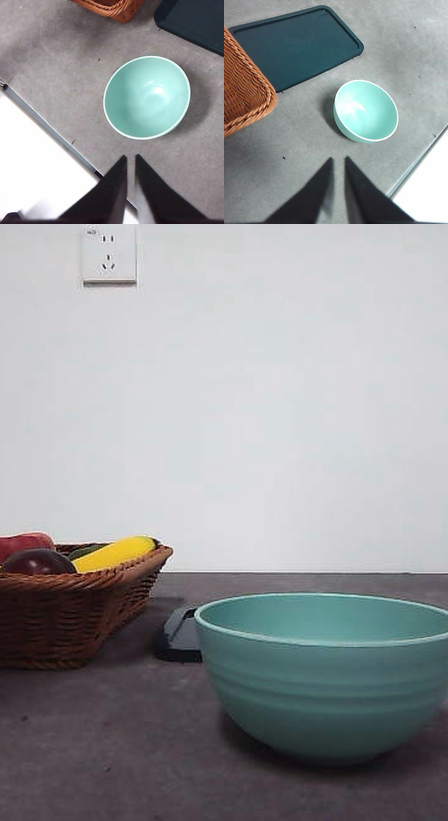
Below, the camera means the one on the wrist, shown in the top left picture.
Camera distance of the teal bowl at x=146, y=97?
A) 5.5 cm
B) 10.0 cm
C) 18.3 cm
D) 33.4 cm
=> D
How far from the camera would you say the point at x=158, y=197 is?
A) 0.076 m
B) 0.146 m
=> A
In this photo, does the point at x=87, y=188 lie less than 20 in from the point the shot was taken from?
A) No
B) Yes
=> B
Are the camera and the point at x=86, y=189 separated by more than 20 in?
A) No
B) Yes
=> A
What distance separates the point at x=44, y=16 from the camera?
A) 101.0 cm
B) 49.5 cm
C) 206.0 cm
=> B
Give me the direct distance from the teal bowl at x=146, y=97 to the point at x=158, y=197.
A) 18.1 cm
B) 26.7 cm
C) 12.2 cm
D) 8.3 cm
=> B
